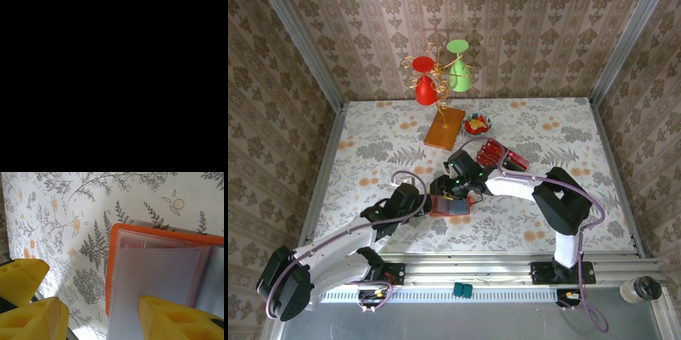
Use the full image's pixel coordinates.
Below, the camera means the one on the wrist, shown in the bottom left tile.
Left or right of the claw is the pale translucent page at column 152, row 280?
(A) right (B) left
(A) right

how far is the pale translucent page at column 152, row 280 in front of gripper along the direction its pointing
0.6 inches.

